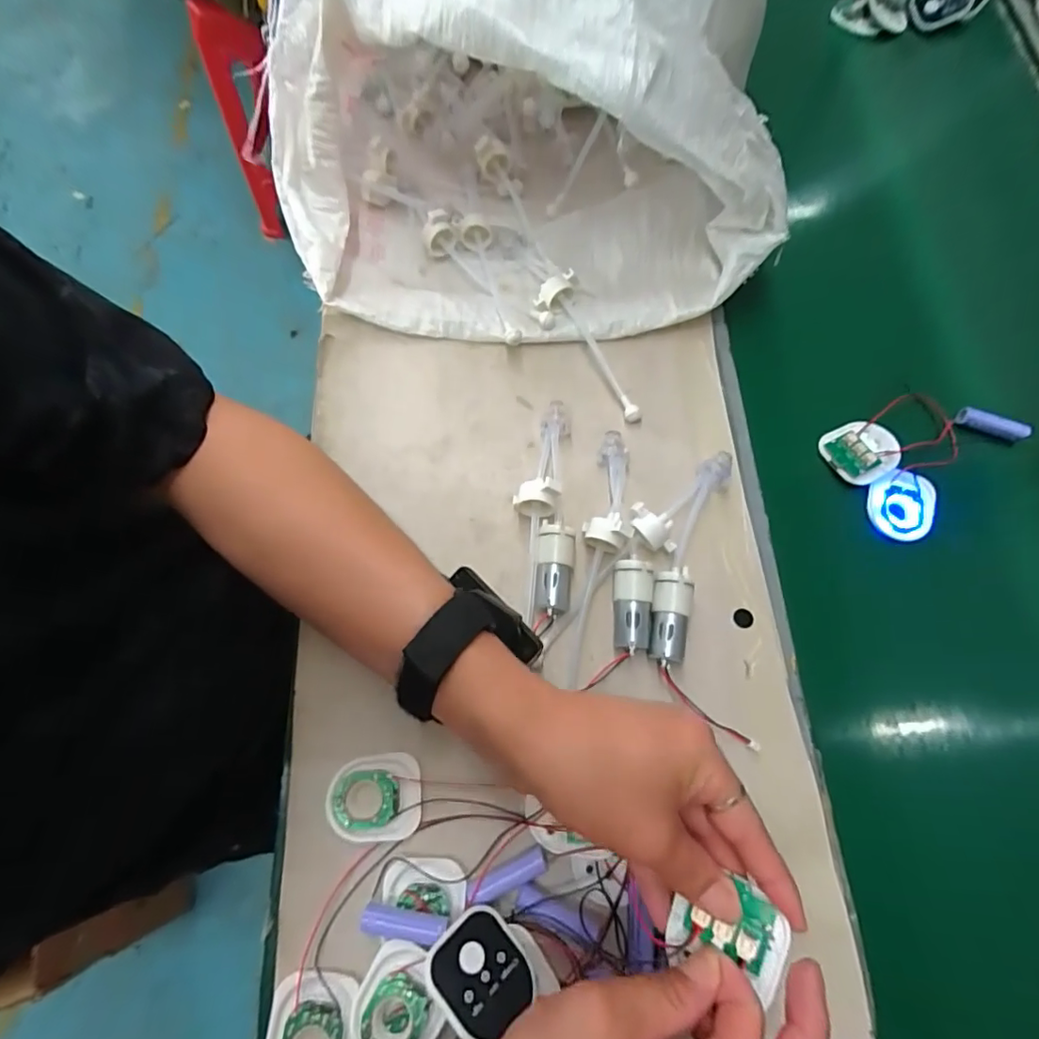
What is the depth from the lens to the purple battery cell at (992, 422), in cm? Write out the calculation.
Edges: (956, 414), (1029, 437)
Physical span parallel to the image plane ≈ 6.1 cm
Span in the image = √((1029 - 956)² + (437 - 414)²) = 77 px
Focal length ≈ 540 px
Depth = focal length × physical span / span in the image = 540 × 6.1 / 77 = 42.8 cm
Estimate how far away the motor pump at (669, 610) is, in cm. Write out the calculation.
Edges: (676, 568), (667, 664)
Physical span parallel to the image plane ≈ 6.5 cm
Span in the image = √((676 - 667)² + (664 - 568)²) = 96 px
Depth = focal length × physical span / span in the image = 540 × 6.5 / 96 = 36.6 cm
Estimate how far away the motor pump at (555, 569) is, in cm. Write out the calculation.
Edges: (558, 524), (551, 615)
Physical span parallel to the image plane ≈ 6.4 cm
Span in the image = √((558 - 551)² + (615 - 524)²) = 91 px
Depth = focal length × physical span / span in the image = 540 × 6.4 / 91 = 38.0 cm
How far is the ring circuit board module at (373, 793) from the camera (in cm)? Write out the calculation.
Edges: (326, 798), (421, 798)
Physical span parallel to the image plane ≈ 6.0 cm
Span in the image = 421 - 326 = 95 px
Depth = focal length × physical span / span in the image = 540 × 6.0 / 95 = 34.1 cm
